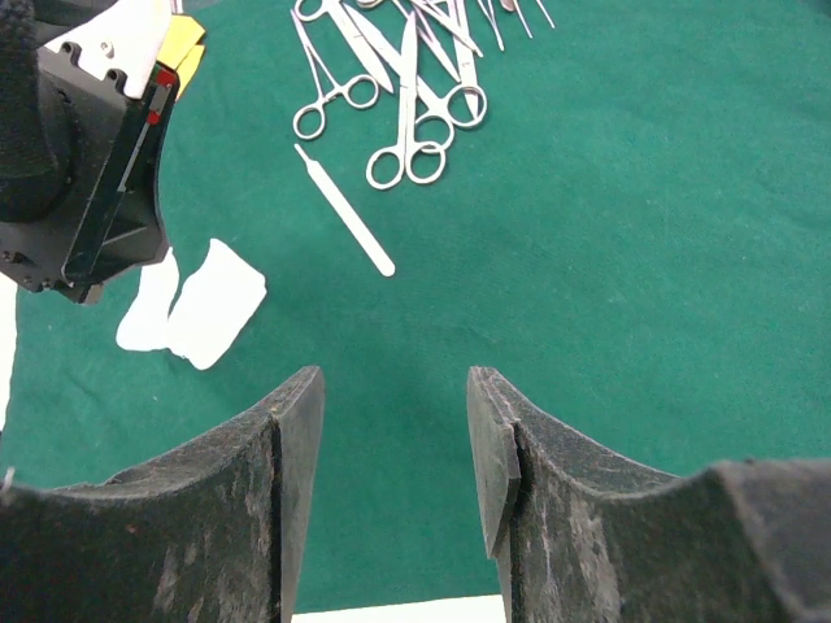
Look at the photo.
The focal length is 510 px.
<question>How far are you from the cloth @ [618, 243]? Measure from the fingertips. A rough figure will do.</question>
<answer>0.18 m.</answer>
